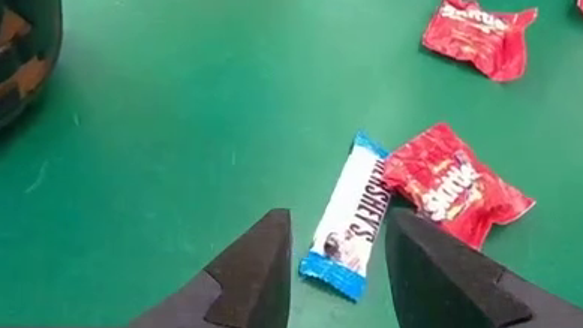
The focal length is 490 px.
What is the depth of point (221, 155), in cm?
26.6
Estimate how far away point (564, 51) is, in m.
0.387
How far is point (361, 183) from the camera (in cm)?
26.6
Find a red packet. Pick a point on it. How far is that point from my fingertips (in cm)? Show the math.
Where the fingertips would meet: at (344, 233), depth ≈ 11.0 cm
Red packet: at (454, 189), depth ≈ 26.6 cm
Ahead = object depth - fingertip depth = 26.6 - 11.0 = 15.6 cm
Right of the fingertips ≈ 7.5 cm
Down from the fingertips ≈ 0.4 cm
Distance = √(ahead² + right² + down²) = √(15.6² + 7.5² + 0.4²) = 17.3 cm
